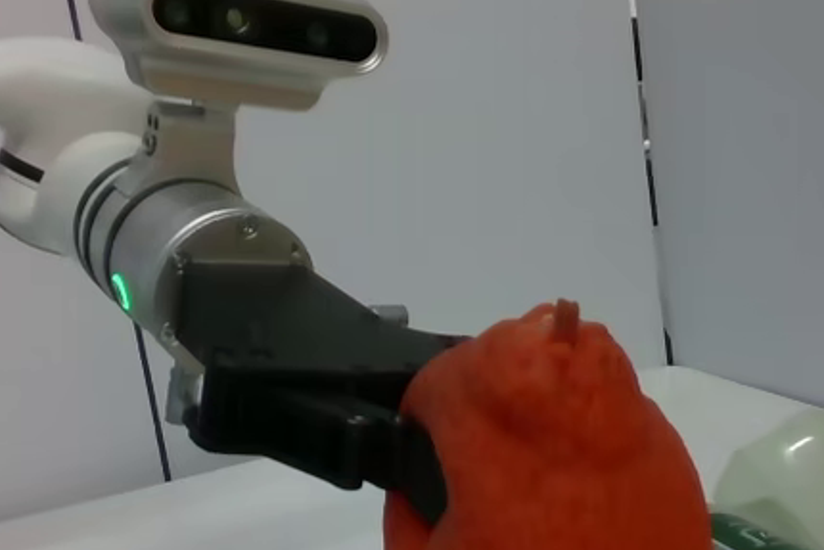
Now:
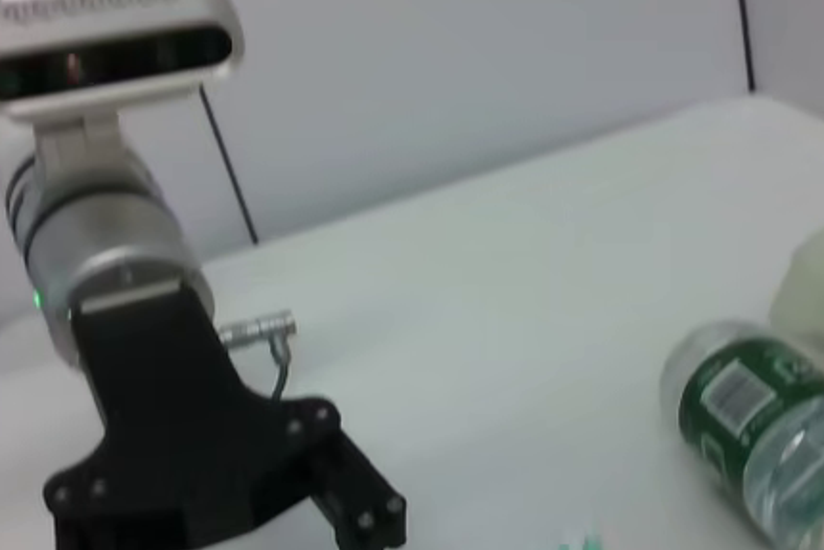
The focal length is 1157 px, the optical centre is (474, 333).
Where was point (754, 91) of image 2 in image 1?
[673, 364]
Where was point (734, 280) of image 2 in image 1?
hidden
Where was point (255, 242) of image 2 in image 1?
[168, 479]
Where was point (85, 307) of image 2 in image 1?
moved
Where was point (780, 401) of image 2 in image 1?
out of view
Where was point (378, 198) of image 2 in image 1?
hidden
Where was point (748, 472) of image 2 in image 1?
out of view
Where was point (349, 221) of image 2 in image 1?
[275, 462]
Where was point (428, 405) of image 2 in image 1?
out of view
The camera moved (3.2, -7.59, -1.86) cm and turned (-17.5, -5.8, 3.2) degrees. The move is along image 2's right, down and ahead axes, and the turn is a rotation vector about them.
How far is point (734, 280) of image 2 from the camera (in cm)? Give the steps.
Same point in image 1: hidden, so can't triangulate
Depth ≈ 63.8 cm
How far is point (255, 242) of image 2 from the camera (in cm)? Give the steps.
Same point in image 1: (168, 479)
Lens distortion: small
Without the rotation = (168, 479) rotated by (17.5, 5.8, -3.2) degrees = (288, 137)
Disparity in y = 137 - 242 = -105 px
Pixels from centre = 137 - 333 = -196 px
Depth = (focal length · move down - pixels from centre · move ahead) / disparity = (1157 · (-7.59) - (-196) · (-1.86)) / (-105) = (-8781.63 - 364.56) / (-105) = -9146.19 / (-105) = 87.1 cm
